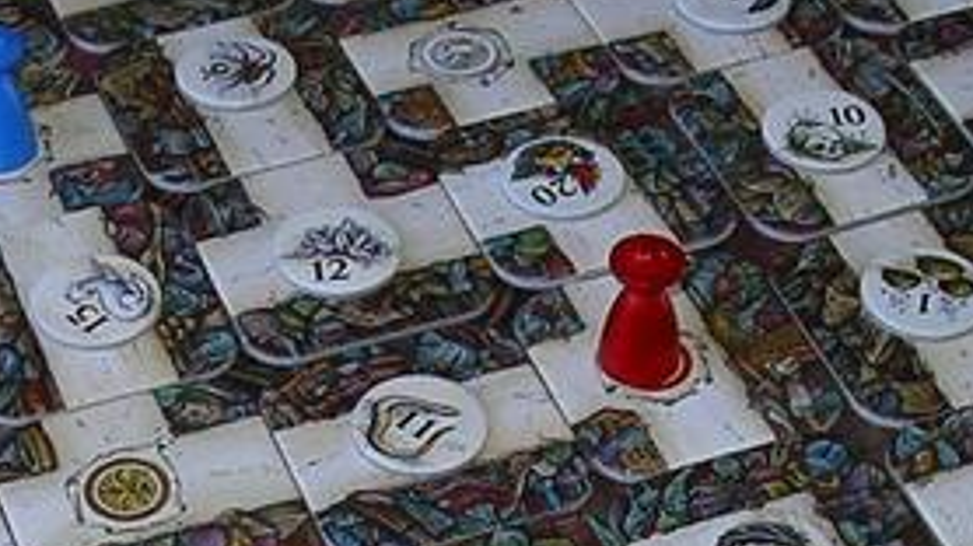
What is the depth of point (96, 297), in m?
0.580
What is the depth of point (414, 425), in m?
0.555
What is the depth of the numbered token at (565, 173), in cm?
59.9
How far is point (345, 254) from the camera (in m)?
0.588
